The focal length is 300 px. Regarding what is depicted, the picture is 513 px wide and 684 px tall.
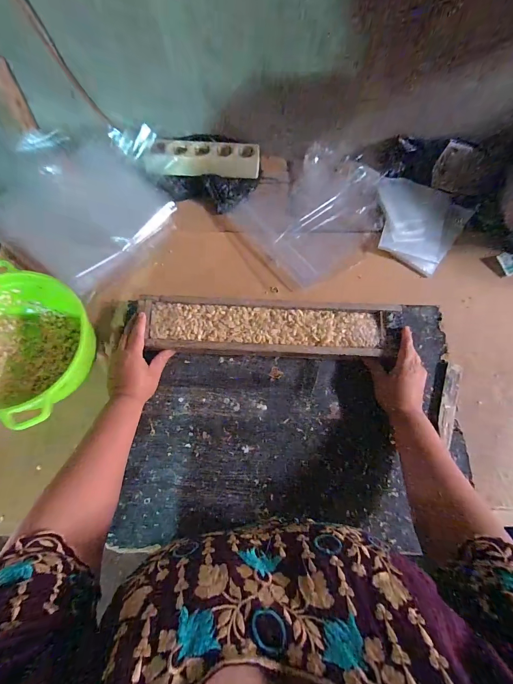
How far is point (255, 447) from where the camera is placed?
18.00 inches

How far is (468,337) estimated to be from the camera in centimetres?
54.0

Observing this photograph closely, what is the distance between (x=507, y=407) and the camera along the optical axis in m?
0.52

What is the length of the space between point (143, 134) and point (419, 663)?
30.64 inches

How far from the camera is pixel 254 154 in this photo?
2.082ft

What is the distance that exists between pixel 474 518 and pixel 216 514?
0.32 meters

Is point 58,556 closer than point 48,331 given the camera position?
Yes

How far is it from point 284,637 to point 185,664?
0.06 metres

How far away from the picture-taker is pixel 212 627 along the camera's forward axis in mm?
182

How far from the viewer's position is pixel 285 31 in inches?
20.59

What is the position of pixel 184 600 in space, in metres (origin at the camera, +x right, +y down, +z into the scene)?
(-0.051, 0.181, 0.195)

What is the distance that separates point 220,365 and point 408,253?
0.42m

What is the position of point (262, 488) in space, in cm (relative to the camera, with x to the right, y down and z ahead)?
(0.9, 22.2, 43.8)

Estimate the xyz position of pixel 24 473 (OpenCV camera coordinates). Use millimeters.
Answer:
(-423, 240, 516)

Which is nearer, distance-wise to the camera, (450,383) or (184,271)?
(450,383)

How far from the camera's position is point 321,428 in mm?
473

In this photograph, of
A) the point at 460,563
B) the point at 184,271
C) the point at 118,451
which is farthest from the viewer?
the point at 184,271

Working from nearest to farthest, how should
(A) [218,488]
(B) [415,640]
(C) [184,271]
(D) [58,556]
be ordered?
1. (B) [415,640]
2. (D) [58,556]
3. (A) [218,488]
4. (C) [184,271]

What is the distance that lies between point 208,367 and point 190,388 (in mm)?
45

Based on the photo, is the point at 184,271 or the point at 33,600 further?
the point at 184,271

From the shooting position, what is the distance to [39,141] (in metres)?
0.59

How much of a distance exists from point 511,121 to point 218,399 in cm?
72.5

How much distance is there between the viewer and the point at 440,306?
56.7 centimetres
